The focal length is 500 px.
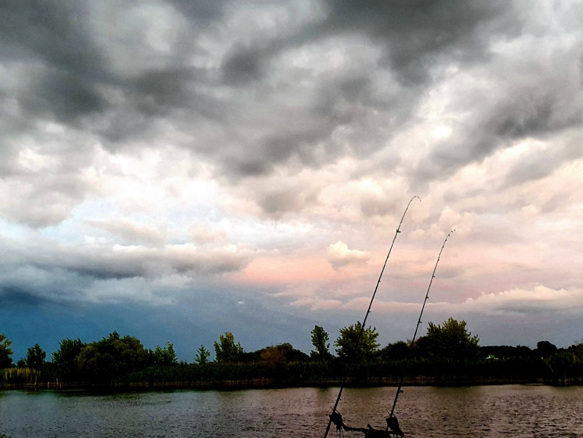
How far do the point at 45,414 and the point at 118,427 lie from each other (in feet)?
68.8

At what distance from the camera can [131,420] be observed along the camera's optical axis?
5695 centimetres

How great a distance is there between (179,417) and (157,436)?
1423 cm

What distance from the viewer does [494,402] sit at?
62576 millimetres

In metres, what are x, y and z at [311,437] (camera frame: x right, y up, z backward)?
(1.66, -18.08, -41.15)

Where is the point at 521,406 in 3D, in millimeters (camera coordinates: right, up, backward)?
(26243, -21428, -58063)

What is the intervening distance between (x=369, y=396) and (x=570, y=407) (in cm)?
2698

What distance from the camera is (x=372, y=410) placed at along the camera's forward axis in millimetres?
56552

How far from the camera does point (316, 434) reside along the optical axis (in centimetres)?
4241

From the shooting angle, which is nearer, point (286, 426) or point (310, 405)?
point (286, 426)

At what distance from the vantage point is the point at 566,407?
183ft

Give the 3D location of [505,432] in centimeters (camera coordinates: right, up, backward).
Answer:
(1723, -1725, -4086)

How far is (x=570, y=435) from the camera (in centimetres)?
3860

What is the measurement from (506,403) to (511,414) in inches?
430

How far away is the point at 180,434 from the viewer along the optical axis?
150ft

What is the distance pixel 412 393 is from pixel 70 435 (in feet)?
171

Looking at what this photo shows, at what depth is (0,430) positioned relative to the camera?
5130 cm

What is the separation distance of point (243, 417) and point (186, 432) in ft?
35.8

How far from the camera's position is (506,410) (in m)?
54.5

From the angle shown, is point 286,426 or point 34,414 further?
point 34,414
